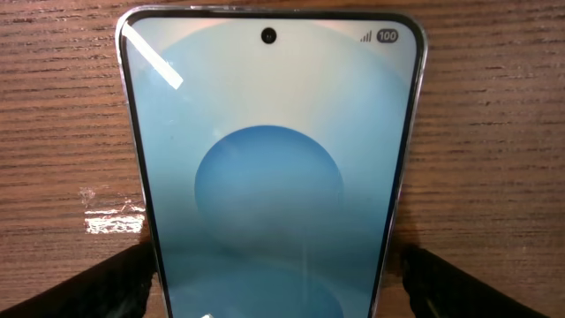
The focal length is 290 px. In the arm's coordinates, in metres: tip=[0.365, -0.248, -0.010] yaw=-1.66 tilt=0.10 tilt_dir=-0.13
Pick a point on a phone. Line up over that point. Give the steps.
Phone: at (271, 92)
Spot straight below the gripper: (280, 261)
Offset right in the picture ≈ -0.003 m
Offset up in the picture ≈ 0.056 m
Picture right, in the arm's axes = (cos(yaw), sin(yaw)) = (cos(-1.66), sin(-1.66)) = (-0.089, -0.996)
Picture up, in the arm's axes = (-sin(yaw), cos(yaw)) = (0.996, -0.089)
Move = offset right × picture right + offset up × picture up = -0.003 × (-0.089, -0.996) + 0.056 × (0.996, -0.089) = (0.056, -0.002) m
Target = tip + move = (0.365, -0.248) + (0.056, -0.002) = (0.421, -0.250) m
Distance to move = √(0.056² + (-0.002)²) = 0.056 m
Already lined up (within 0.02 m)? 0.056 ≥ 0.02, so no
